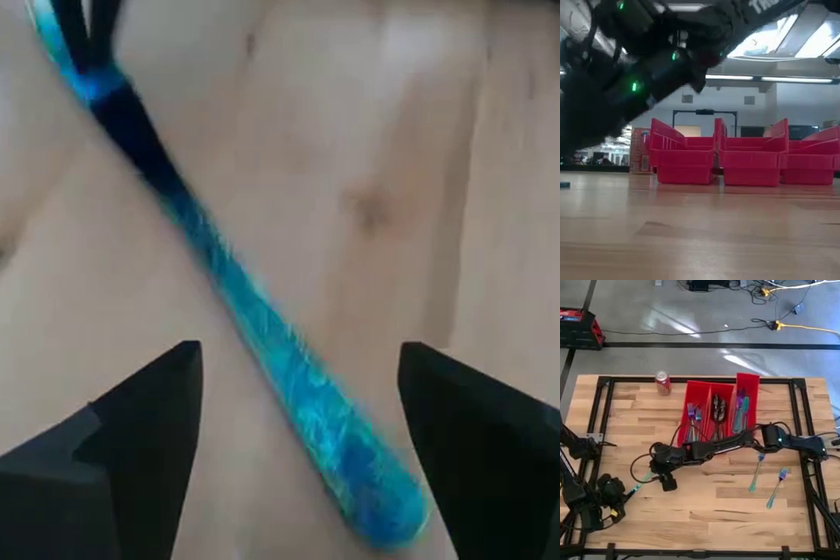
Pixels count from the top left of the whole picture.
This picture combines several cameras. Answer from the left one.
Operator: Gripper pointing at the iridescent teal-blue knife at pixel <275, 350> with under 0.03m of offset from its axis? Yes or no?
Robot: Yes.
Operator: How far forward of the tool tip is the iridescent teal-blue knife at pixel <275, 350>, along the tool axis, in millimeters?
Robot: 33mm.
